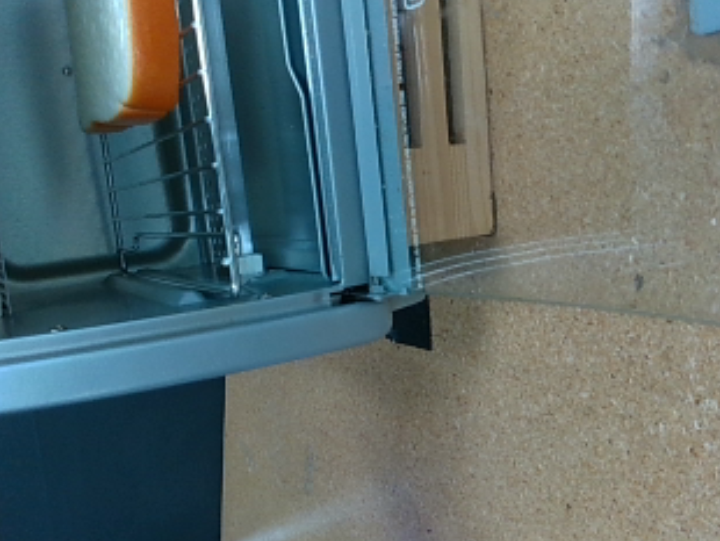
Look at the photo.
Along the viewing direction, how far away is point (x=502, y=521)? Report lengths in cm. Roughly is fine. Approx. 37 cm
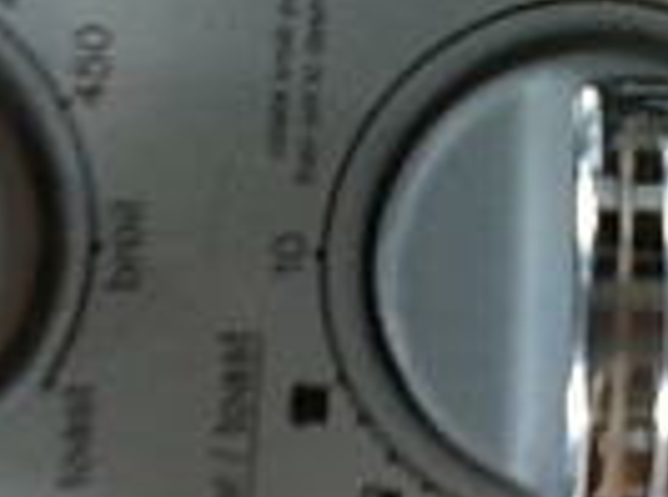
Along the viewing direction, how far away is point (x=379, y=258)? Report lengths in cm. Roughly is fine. Approx. 12 cm
